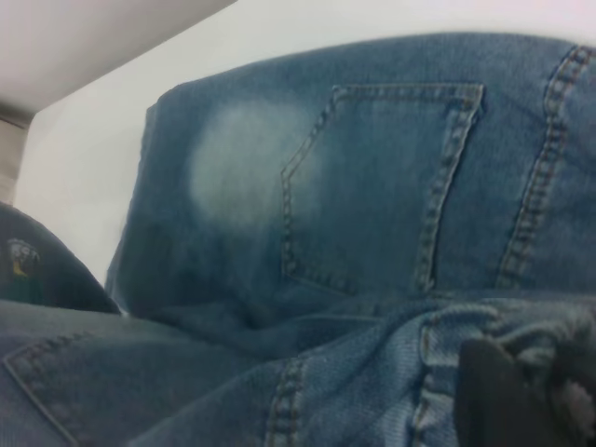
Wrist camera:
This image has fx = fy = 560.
Which is further off, the surface at (160,67) or the surface at (39,59)?
surface at (39,59)
am i right that the surface at (146,93) is further from camera than the surface at (58,60)
No.
Let me know whether the surface at (110,159) is farther from the camera than 44 centimeters.
Yes.
Estimate depth: the surface at (182,60). Report lengths in centimeters. Just the number.
56.2
